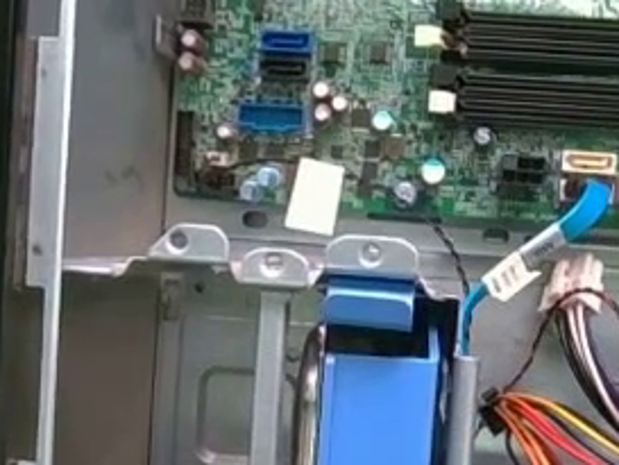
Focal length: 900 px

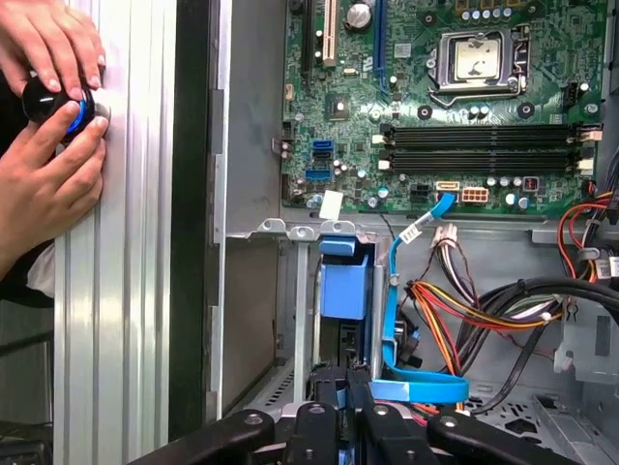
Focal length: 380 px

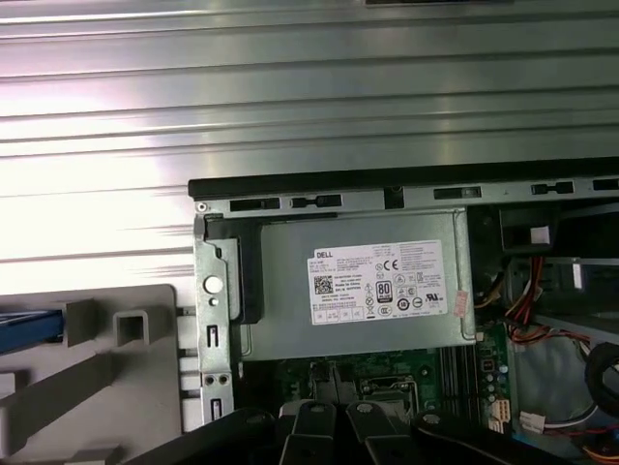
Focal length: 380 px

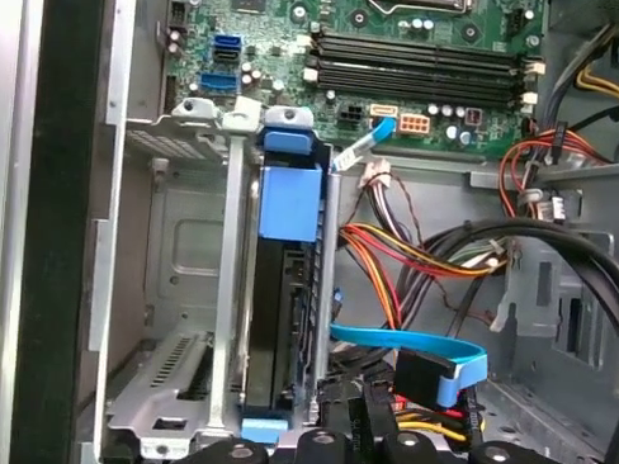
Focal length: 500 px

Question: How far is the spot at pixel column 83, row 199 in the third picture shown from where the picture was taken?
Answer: 371 millimeters

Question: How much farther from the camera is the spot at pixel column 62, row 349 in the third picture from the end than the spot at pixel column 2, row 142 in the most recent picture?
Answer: 102 millimeters

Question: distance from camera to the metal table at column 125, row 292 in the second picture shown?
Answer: 410 millimeters

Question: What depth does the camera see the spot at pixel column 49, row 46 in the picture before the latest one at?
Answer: 378 millimeters

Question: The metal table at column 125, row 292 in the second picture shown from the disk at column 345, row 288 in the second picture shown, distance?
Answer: 309 millimeters

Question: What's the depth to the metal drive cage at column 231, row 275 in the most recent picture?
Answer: 188 millimeters

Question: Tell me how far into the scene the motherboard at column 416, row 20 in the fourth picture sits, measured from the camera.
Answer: 320 millimeters

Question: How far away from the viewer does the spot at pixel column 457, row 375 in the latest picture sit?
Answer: 141 millimeters

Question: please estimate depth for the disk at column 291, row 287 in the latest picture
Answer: 191 millimeters

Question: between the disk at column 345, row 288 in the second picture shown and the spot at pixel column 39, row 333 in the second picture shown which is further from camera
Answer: the spot at pixel column 39, row 333 in the second picture shown

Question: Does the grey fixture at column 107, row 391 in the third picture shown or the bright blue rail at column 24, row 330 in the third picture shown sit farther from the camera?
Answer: the grey fixture

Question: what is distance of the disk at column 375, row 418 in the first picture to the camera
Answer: 167 millimeters

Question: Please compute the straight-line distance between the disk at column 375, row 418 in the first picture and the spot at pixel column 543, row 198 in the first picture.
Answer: 158 millimeters

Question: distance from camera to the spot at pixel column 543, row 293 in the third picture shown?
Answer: 355 millimeters

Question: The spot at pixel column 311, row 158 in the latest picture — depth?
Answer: 190 millimeters

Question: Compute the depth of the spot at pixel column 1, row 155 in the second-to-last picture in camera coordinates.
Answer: 372 millimeters

